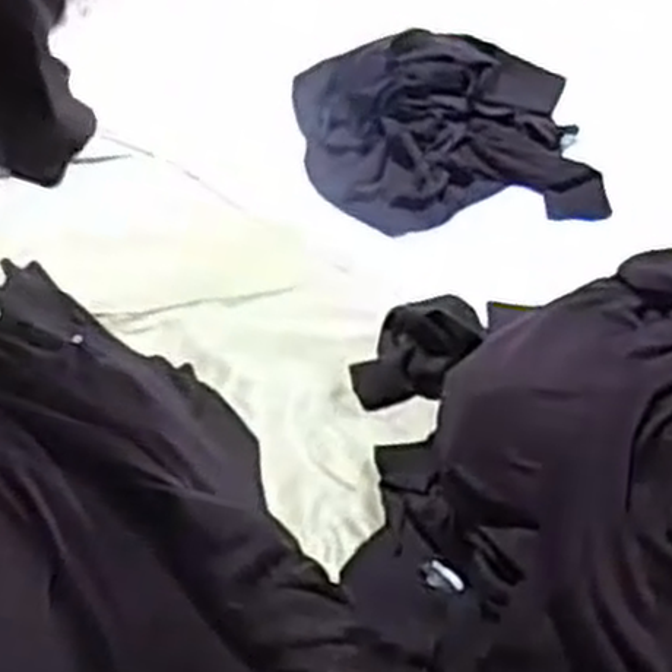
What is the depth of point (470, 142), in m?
1.388
